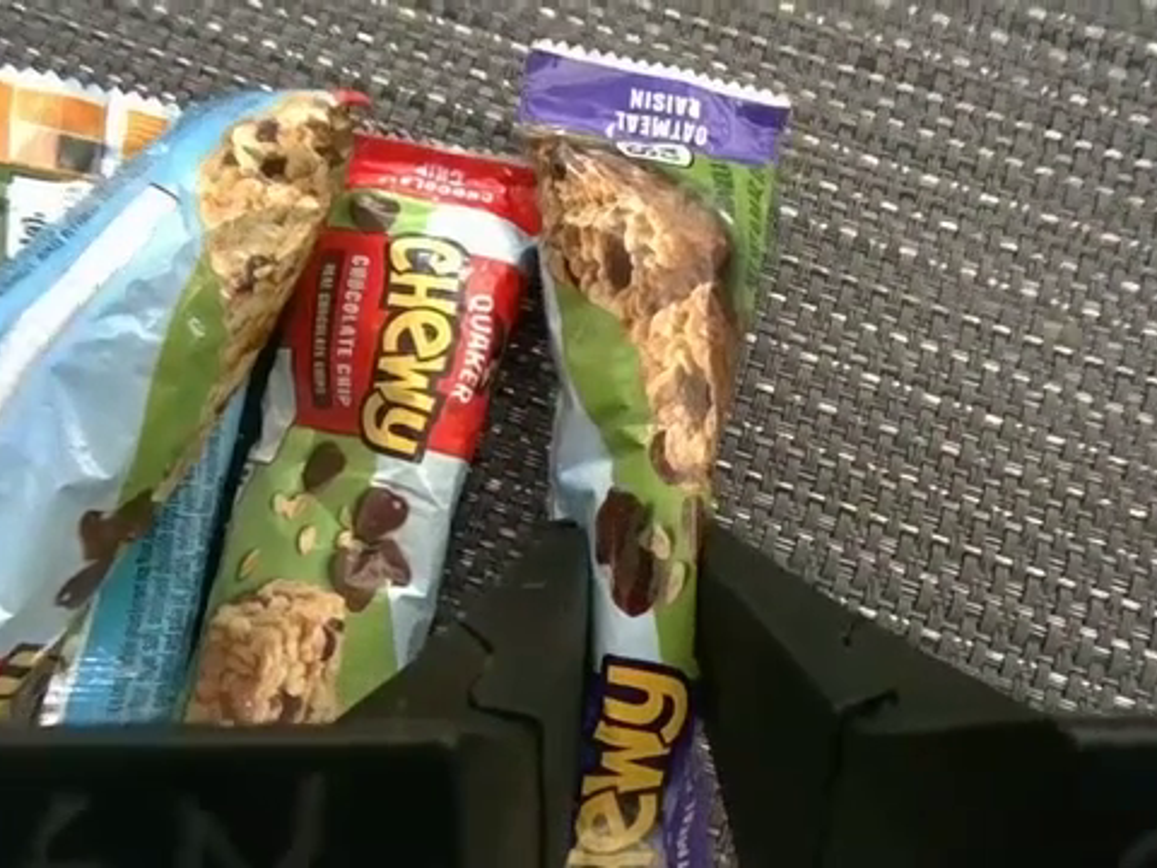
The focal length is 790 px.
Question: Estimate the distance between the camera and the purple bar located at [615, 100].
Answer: ~115 mm.

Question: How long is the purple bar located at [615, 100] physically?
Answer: ~39 mm.

